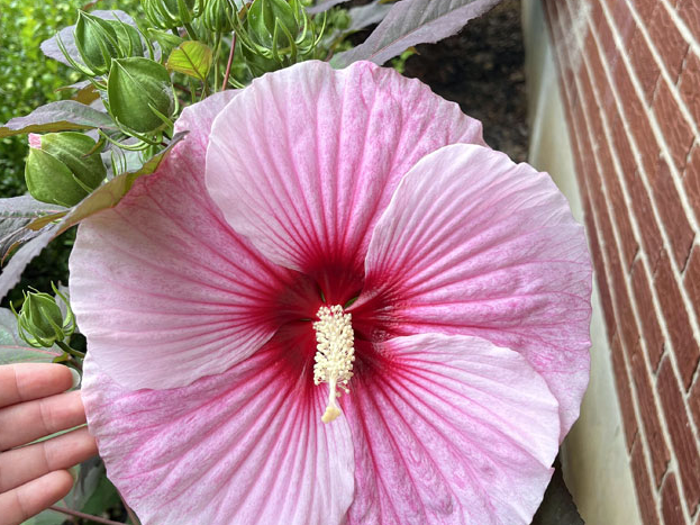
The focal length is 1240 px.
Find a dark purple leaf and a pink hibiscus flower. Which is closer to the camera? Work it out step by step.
Dark purple leaf: pixel (61, 225), depth: about 48.0 cm
Pink hibiscus flower: pixel (336, 332), depth: about 53.1 cm
Depths: 48.0 < 53.1
Answer: dark purple leaf
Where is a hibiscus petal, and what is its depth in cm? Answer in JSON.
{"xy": [488, 262], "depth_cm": 50.6}
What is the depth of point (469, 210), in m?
0.499
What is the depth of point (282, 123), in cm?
49.1
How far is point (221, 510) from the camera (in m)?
0.518
